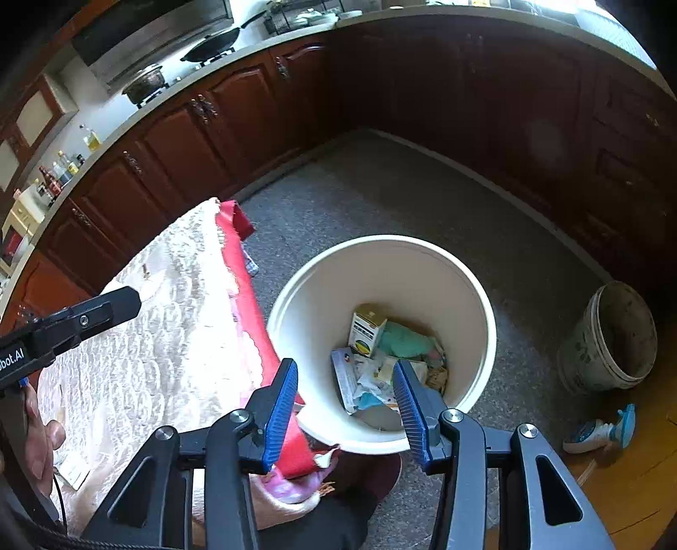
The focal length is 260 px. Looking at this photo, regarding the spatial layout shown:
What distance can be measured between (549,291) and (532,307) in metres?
0.10

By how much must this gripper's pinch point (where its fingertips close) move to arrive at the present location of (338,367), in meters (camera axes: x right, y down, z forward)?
(-0.007, 0.086, 0.330)

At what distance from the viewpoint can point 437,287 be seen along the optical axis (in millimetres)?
352

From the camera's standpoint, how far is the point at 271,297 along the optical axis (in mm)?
931

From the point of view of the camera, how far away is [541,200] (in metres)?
0.71

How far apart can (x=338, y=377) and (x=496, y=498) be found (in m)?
0.54

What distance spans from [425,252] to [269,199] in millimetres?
1169

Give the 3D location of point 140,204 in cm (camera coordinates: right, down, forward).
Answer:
(-100.4, -47.8, 96.0)

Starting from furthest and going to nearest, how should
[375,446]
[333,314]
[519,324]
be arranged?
1. [519,324]
2. [333,314]
3. [375,446]

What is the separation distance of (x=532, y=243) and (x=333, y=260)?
2.712 ft

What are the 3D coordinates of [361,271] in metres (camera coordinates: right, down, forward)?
(0.030, -0.041, 0.384)

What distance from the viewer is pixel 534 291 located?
0.68 m

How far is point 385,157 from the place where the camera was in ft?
4.00

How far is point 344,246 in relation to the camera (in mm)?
346

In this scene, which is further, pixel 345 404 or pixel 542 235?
pixel 542 235

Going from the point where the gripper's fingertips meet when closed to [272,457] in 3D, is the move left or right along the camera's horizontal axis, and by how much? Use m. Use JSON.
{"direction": "left", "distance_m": 0.023}

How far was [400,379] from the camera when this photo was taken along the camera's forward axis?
10.7 cm

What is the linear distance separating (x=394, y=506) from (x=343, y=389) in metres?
0.39

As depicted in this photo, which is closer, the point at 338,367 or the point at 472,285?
the point at 472,285

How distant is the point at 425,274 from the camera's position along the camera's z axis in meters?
0.35

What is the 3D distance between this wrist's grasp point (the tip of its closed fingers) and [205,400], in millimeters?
107

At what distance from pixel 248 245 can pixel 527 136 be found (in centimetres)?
121.5

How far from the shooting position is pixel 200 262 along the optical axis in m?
0.28

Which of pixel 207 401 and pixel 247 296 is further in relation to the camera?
pixel 247 296

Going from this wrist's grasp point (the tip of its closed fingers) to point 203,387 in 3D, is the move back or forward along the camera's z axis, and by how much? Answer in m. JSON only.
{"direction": "forward", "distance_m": 0.038}

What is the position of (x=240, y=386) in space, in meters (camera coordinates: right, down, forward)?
(-0.072, 0.062, 0.171)

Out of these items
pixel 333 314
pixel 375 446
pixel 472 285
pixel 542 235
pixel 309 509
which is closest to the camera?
pixel 309 509
